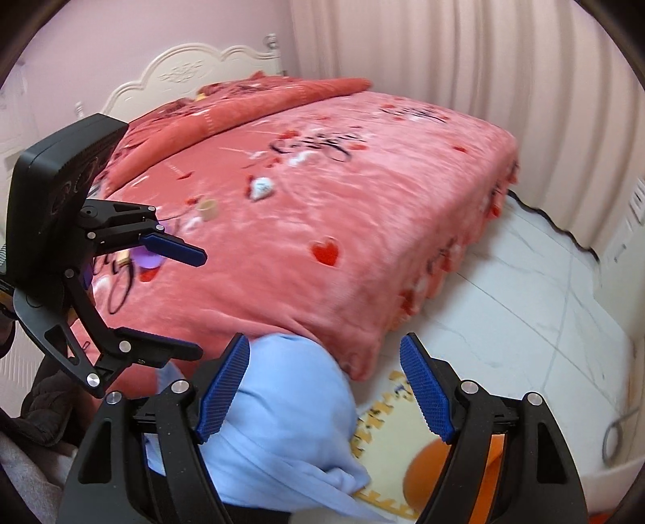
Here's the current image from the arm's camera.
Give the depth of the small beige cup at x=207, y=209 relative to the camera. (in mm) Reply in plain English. Roughly 421 millimetres from the viewpoint.
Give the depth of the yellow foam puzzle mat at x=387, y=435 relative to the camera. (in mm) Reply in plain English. Roughly 521 millimetres from the viewpoint.
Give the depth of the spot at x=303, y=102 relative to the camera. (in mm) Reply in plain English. Roughly 1104 millimetres from the viewpoint.
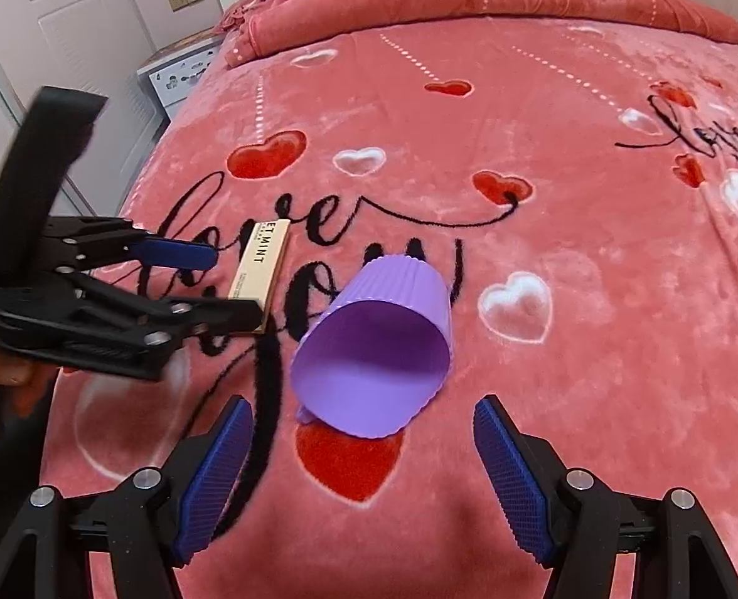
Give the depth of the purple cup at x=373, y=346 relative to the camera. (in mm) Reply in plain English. Roughly 195 millimetres from the viewpoint.
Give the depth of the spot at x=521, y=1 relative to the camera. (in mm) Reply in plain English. Roughly 603 millimetres from the viewpoint.
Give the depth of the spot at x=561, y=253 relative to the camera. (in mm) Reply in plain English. Roughly 237 millimetres from the viewpoint.
